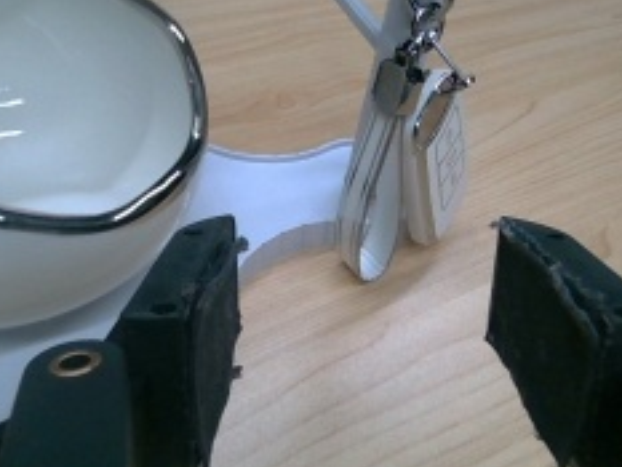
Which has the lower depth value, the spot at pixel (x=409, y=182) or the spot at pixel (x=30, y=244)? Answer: spot at pixel (x=30, y=244)
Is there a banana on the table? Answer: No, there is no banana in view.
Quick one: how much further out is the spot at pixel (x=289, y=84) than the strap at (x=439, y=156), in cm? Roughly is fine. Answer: 12
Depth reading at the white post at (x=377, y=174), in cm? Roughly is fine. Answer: 22
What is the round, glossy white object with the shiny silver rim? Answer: It looks like a white bowl with a silver rim.
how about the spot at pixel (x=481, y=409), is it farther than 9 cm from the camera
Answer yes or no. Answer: Yes
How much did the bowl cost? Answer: Can't tell from the photo.
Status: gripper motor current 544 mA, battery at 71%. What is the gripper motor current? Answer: The gripper motor current is 544 mA.
